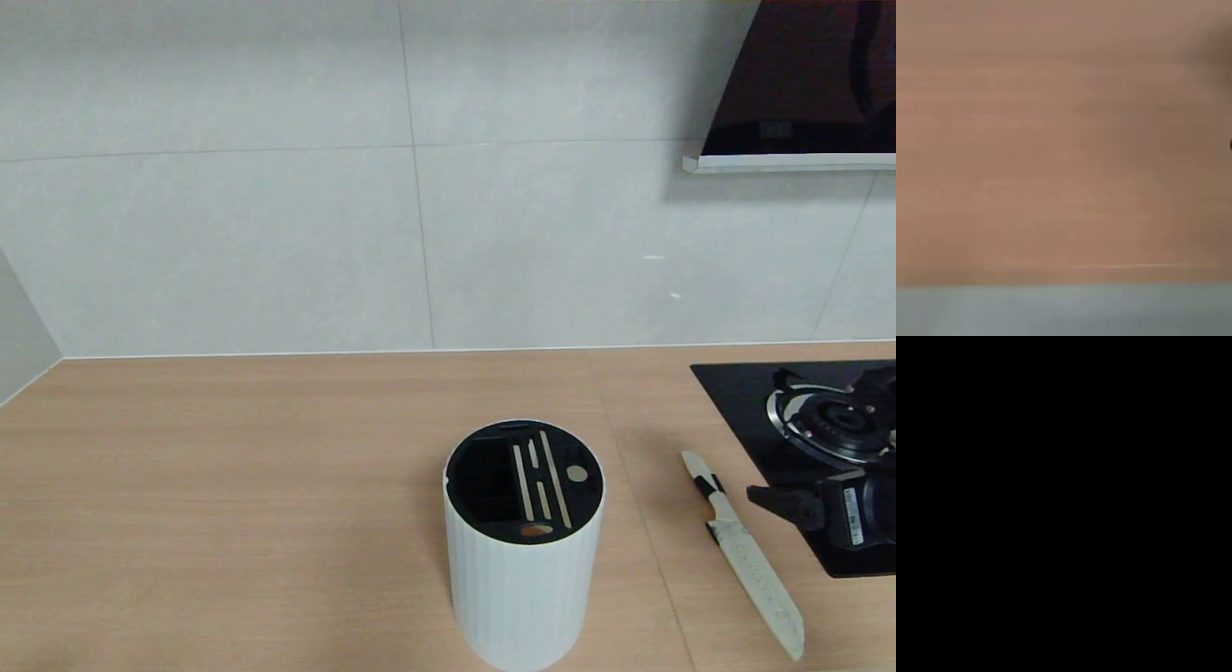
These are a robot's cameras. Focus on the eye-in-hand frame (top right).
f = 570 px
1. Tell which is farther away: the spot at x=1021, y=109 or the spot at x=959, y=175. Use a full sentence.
In this photo, of the spot at x=1021, y=109 and the spot at x=959, y=175, the more distant one is the spot at x=1021, y=109.
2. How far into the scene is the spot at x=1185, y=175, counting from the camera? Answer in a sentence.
The distance between the camera and the spot at x=1185, y=175 comes out to 44.3 centimeters.
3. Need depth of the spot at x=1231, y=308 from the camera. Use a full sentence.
The photo places the spot at x=1231, y=308 at a depth of 40.5 centimeters.
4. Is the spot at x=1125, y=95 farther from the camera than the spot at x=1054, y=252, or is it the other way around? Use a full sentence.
Of the spot at x=1125, y=95 and the spot at x=1054, y=252, the more distant from the viewpoint is the spot at x=1125, y=95.
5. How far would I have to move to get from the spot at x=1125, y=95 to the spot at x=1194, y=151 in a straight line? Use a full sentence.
The Euclidean distance from the spot at x=1125, y=95 to the spot at x=1194, y=151 measures 8.5 centimeters.
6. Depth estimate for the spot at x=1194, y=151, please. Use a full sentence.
The distance from the camera to the spot at x=1194, y=151 is 46.5 centimeters.
